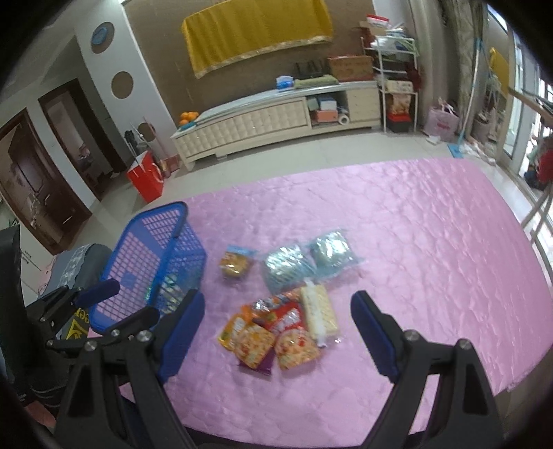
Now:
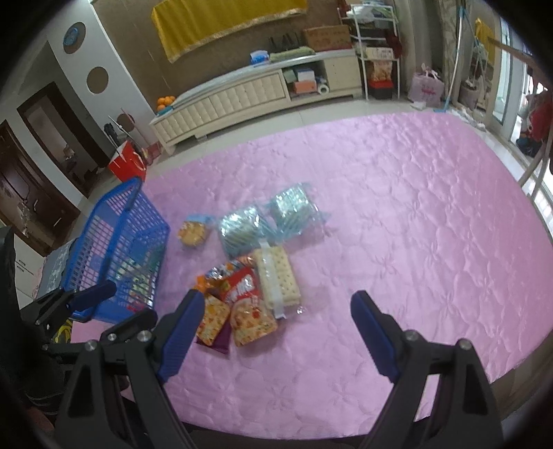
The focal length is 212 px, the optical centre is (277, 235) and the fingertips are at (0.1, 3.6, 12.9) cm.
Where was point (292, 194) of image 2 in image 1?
[333, 238]
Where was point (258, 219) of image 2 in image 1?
[301, 258]
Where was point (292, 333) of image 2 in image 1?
[330, 358]
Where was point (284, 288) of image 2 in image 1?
[326, 322]
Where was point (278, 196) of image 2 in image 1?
[318, 238]
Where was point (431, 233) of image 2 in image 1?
[445, 277]
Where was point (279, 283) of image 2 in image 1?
[322, 317]
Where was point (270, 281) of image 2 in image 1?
[314, 315]
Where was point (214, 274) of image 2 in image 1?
[260, 306]
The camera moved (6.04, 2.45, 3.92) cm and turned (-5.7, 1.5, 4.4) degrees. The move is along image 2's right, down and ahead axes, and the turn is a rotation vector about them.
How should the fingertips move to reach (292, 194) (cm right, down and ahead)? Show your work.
In image 1: (333, 238)
Lens distortion: small
With the camera's turn undone = (333, 238) rotated by (5.7, -1.5, -4.4) degrees = (327, 213)
Shift in x = 327 - 292 = 35 px
Pixels from centre = 327 - 277 = 50 px
Depth = (focal length × move right - pixels from centre × move ahead) / shift = (212 × 6.04 - 50 × 3.92) / 35 = (1280.48 - 196) / 35 = 1084.48 / 35 = 31.0 cm
Right of the camera = (x - centre x) × depth / focal length = (292 - 277) × 31.0 / 212 = 2.2 cm
Down from the camera = (y - centre y) × depth / focal length = (194 - 235) × 31.0 / 212 = -6.0 cm
From the fingertips = (right, down, depth) - fingertips = (2.2, -6.0, 31.0) - (0.1, 3.6, 12.9) = (2.1, -9.6, 18.1) cm
Between the fingers? no
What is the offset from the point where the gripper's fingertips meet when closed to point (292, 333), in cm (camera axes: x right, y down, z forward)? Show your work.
In image 1: (330, 358)
Lens distortion: too large to triangulate
Depth by eye ≈ 23.1 cm
Right of the camera ≈ 1.7 cm
Down from the camera ≈ 11.6 cm
From the fingertips = (right, down, depth) - fingertips = (1.7, 11.6, 23.1) - (0.1, 3.6, 12.9) = (1.6, 8.0, 10.2) cm
Between the fingers? no
